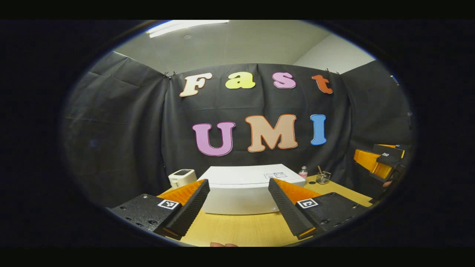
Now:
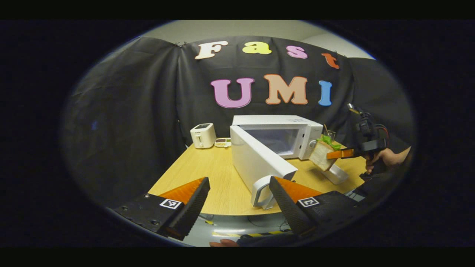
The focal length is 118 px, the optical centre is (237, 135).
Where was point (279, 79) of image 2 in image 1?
[263, 120]
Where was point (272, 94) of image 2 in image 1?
[255, 140]
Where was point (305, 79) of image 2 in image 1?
[293, 116]
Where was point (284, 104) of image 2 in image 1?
[269, 150]
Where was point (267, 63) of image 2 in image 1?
[251, 100]
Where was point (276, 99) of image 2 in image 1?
[260, 146]
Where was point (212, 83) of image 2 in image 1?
[194, 127]
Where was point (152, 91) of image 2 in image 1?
[136, 131]
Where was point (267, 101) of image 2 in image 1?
[249, 148]
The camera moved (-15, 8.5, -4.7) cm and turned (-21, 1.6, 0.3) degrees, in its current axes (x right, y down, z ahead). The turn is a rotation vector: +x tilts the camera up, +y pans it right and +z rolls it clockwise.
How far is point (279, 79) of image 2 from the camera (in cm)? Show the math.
In image 1: (263, 120)
Lens distortion: too large to triangulate
Depth by eye ≈ 71.7 cm
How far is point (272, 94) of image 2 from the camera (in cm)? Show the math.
In image 1: (255, 140)
Lens distortion: too large to triangulate
Depth by eye ≈ 76.4 cm
